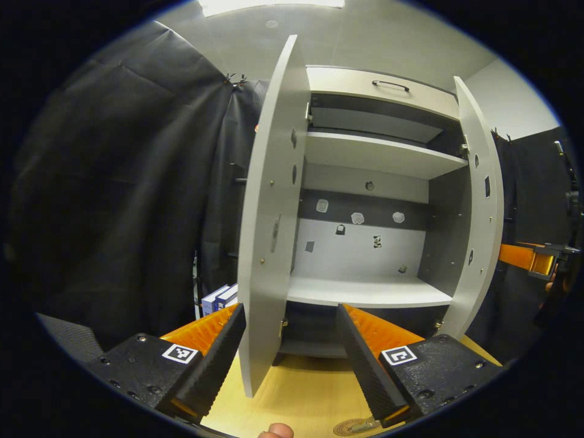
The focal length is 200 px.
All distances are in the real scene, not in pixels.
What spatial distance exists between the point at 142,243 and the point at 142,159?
28.9 centimetres

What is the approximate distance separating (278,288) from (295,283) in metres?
0.205

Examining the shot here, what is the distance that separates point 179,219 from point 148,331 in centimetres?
49.3

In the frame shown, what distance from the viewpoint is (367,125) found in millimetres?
567

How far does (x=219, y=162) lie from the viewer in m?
0.753

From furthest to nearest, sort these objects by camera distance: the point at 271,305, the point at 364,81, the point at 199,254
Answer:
the point at 199,254
the point at 364,81
the point at 271,305

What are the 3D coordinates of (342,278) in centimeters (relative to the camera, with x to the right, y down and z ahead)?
(16.0, 21.7, 58.1)

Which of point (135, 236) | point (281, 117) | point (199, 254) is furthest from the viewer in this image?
point (199, 254)

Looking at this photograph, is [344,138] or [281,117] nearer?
[281,117]

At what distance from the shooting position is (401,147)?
0.396 m

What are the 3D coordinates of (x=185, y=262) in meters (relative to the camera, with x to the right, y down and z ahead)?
(-0.404, 0.186, 0.646)

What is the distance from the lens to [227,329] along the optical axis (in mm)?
99

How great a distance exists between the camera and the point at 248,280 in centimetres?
17.4

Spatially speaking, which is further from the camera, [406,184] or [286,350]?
[406,184]

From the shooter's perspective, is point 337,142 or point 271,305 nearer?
point 271,305

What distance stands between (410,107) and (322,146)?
29.7 cm

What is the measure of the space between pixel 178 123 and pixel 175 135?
5.7 centimetres

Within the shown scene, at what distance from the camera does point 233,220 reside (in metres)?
0.790

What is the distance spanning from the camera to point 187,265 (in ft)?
2.131

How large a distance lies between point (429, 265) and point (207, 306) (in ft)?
2.296

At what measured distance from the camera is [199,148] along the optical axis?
2.178 ft

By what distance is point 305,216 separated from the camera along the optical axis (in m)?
0.680

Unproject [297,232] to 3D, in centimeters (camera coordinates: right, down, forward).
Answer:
(1.8, 5.2, 68.2)
